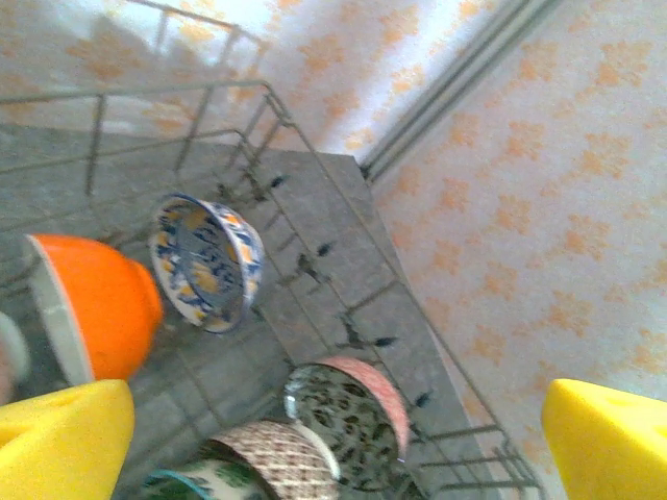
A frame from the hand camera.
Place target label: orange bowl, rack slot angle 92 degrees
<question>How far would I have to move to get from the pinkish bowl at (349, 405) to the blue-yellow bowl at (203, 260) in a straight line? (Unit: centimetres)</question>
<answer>19.0 cm</answer>
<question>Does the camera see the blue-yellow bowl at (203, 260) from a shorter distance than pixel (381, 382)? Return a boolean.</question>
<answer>false</answer>
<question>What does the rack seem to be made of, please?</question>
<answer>Metal wire</answer>
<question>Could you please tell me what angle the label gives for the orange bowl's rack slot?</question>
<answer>The label gives an angle of 92 degrees.</answer>
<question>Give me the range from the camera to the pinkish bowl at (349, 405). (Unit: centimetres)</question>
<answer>36.2 cm</answer>
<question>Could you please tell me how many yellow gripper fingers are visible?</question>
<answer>Two yellow fingers</answer>
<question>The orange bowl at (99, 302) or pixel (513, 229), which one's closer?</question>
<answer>the orange bowl at (99, 302)</answer>
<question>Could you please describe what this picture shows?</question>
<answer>Several colourful bowls or cups are resting on their sides in a wire rack on a grey surface, next to a wall with an orange floral pattern, with yellow gripper fingers at the lower edges.</answer>
